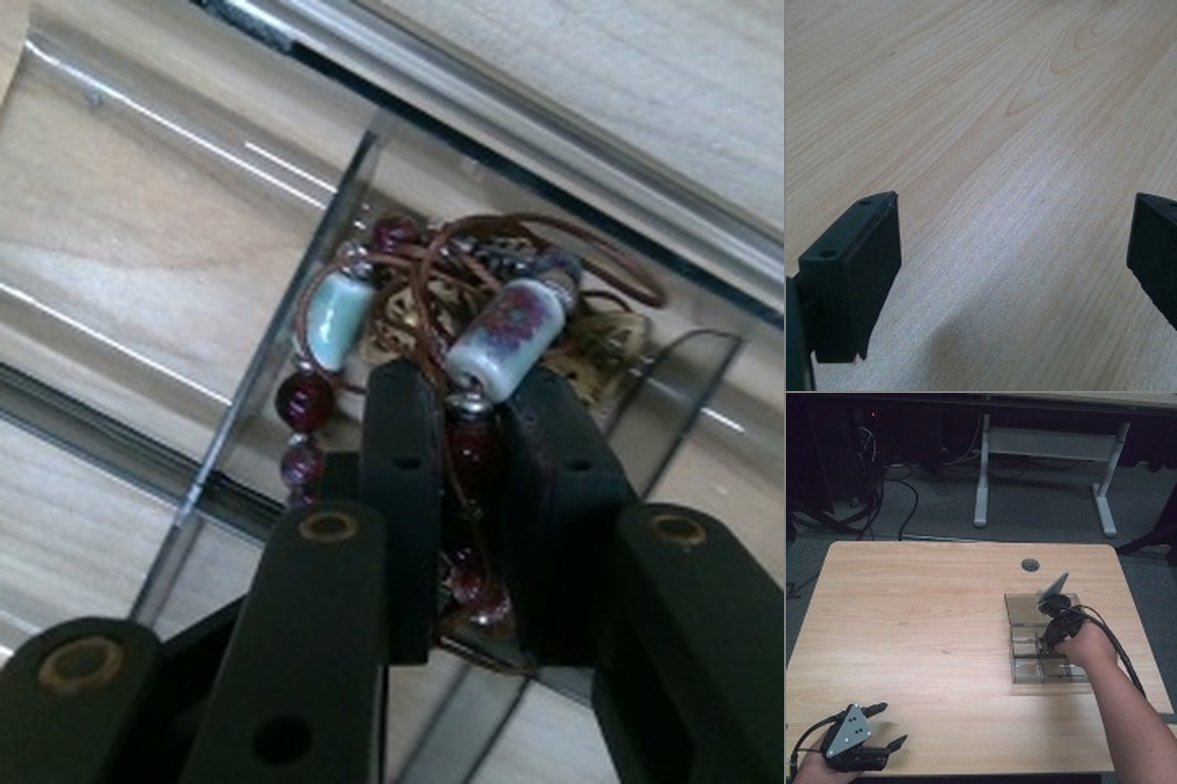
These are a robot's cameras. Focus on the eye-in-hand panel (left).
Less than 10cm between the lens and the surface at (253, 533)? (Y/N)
N
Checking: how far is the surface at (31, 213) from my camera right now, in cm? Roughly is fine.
12cm
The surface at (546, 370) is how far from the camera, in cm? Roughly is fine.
10cm
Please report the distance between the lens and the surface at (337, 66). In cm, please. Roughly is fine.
8cm
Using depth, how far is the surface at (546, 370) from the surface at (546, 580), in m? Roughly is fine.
0.03m
